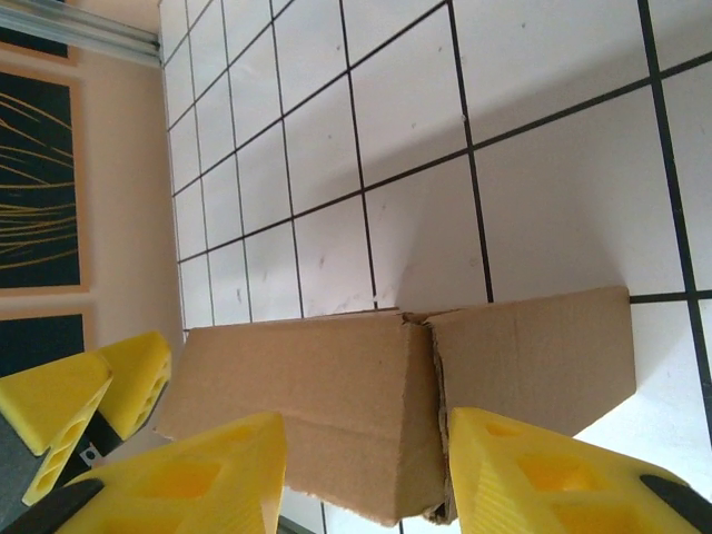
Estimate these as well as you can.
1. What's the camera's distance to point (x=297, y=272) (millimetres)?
418
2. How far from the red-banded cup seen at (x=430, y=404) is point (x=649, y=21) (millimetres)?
Not in the image.
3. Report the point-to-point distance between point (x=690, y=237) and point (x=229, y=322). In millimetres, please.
457
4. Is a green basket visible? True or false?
False.
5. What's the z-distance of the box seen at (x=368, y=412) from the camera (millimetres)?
113
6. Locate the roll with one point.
Not in view.
